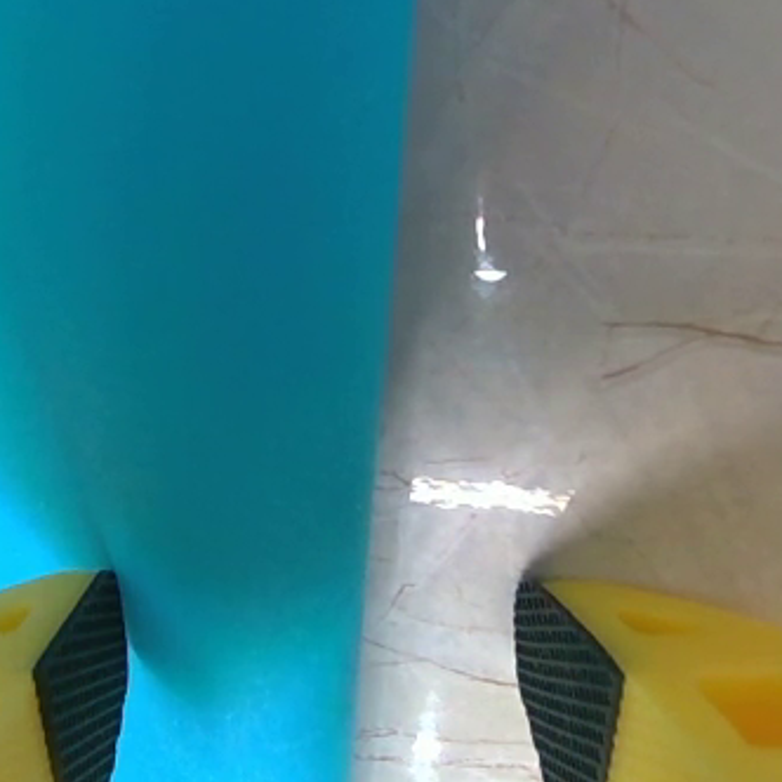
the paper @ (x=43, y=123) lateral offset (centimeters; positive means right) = -2
